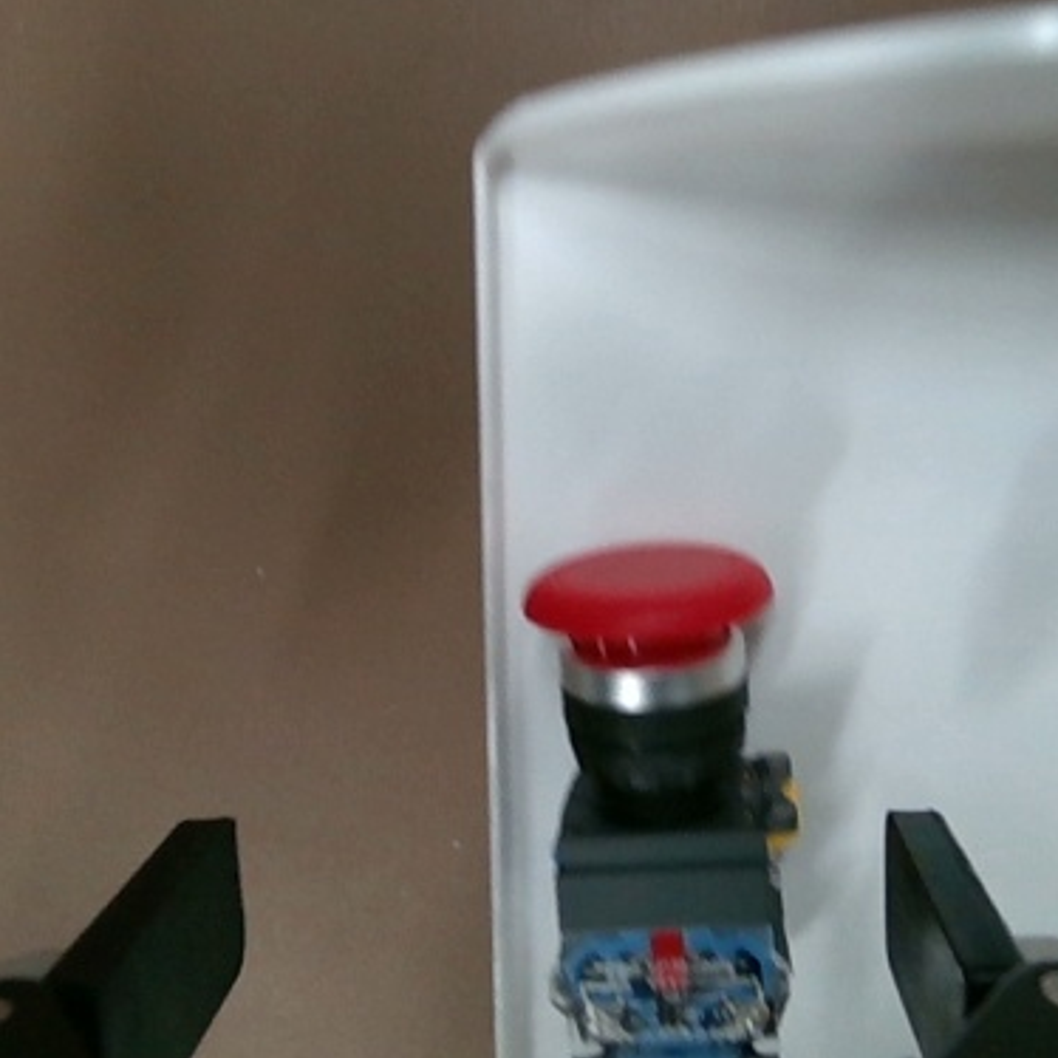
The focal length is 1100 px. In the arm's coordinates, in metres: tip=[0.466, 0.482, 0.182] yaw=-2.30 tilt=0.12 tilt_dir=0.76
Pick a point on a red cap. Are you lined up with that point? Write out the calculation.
Red cap: at (637, 601)
Where the gripper would land: (611, 700)
Error right in the image ≈ 0.005 m
Error up in the image ≈ 0.020 m
Image right, in the arm's axes = (cos(yaw), sin(yaw)) = (cos(-2.30), sin(-2.30)) = (-0.666, -0.746)
Image up, in the arm's axes = (-sin(yaw), cos(yaw)) = (0.746, -0.666)
Move = error right * image right + error up * image up = 0.005 * (-0.666, -0.746) + 0.020 * (0.746, -0.666) = (0.012, -0.017) m
Target = tip + move = (0.466, 0.482) + (0.012, -0.017) = (0.478, 0.465) m
Distance to move = sqrt(0.012^2 + (-0.017)^2) = 0.021 m
Lined up (within 0.02 m)? 0.021 >= 0.02, so no
